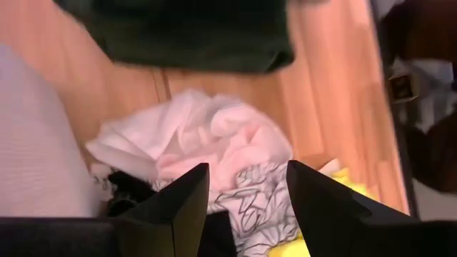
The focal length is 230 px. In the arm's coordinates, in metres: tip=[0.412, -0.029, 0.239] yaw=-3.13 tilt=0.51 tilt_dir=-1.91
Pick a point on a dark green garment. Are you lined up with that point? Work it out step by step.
Dark green garment: at (203, 35)
Going straight down, the gripper lands at: (207, 164)
Error right in the image ≈ -0.011 m
Error up in the image ≈ 0.173 m
Image right, in the arm's axes = (cos(yaw), sin(yaw)) = (cos(-3.13), sin(-3.13)) = (-1.000, -0.012)
Image up, in the arm's axes = (-sin(yaw), cos(yaw)) = (0.012, -1.000)
Move = error right × image right + error up × image up = -0.011 × (-1.000, -0.012) + 0.173 × (0.012, -1.000) = (0.013, -0.173) m
Goal = tip + move = (0.412, -0.029) + (0.013, -0.173) = (0.425, -0.202) m
Distance to move = √(0.013² + (-0.173)²) = 0.173 m
Lined up (within 0.02 m)? 0.173 ≥ 0.02, so no
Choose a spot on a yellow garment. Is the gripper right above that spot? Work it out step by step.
Yellow garment: at (295, 245)
Going straight down, the gripper lands at: (207, 164)
Error right in the image ≈ 0.104 m
Error up in the image ≈ -0.099 m
Image right, in the arm's axes = (cos(yaw), sin(yaw)) = (cos(-3.13), sin(-3.13)) = (-1.000, -0.012)
Image up, in the arm's axes = (-sin(yaw), cos(yaw)) = (0.012, -1.000)
Move = error right × image right + error up × image up = 0.104 × (-1.000, -0.012) + (-0.099) × (0.012, -1.000) = (-0.105, 0.098) m
Goal = tip + move = (0.412, -0.029) + (-0.105, 0.098) = (0.307, 0.069) m
Distance to move = √((-0.105)² + 0.098²) = 0.144 m
Lined up (within 0.02 m)? 0.144 ≥ 0.02, so no
